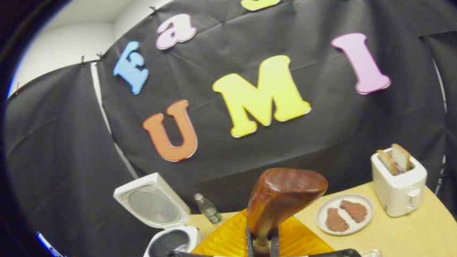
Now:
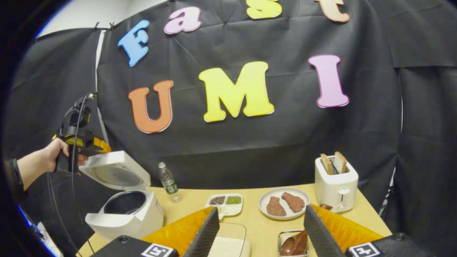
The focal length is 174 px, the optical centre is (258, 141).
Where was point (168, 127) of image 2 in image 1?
[196, 151]
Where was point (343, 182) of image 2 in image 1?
[411, 183]
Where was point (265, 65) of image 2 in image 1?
[286, 58]
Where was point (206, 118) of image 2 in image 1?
[235, 133]
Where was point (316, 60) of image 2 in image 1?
[340, 41]
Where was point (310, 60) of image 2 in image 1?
[334, 42]
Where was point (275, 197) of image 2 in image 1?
[332, 208]
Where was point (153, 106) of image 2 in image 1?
[173, 131]
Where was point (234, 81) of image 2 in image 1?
[255, 85]
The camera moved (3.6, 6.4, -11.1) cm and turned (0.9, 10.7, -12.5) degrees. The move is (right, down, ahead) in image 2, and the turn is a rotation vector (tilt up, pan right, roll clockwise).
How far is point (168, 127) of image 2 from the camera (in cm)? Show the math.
Match in image 1: (196, 151)
Lens distortion: too large to triangulate
Depth ≈ 81.5 cm
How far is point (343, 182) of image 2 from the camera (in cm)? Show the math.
Match in image 1: (411, 183)
Lens distortion: too large to triangulate
Depth ≈ 46.2 cm
